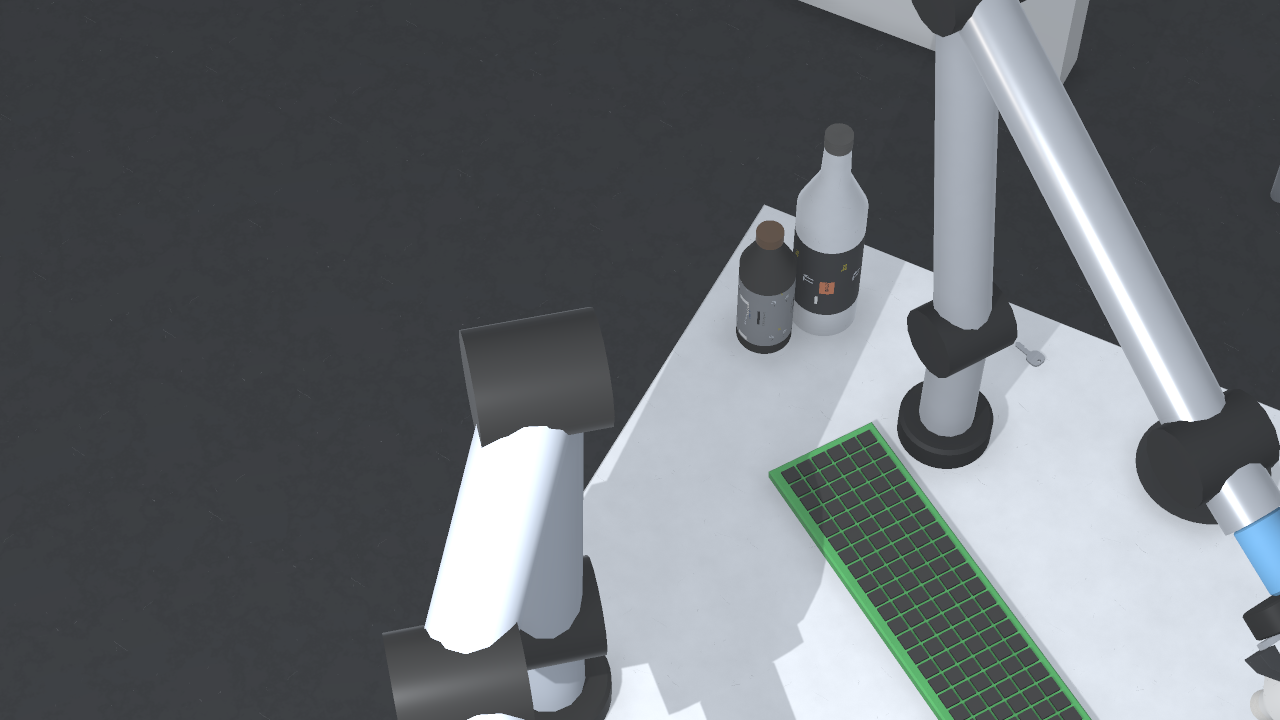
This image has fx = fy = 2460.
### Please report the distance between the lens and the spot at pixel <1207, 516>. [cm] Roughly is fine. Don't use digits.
two hundred fifty-nine centimetres

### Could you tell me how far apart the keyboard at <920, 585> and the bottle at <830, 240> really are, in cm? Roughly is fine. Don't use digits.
thirty-seven centimetres

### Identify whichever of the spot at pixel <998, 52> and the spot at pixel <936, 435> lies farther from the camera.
the spot at pixel <936, 435>

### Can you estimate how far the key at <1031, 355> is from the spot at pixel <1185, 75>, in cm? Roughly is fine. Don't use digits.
one hundred forty-one centimetres

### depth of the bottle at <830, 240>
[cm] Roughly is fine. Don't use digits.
two hundred sixty centimetres

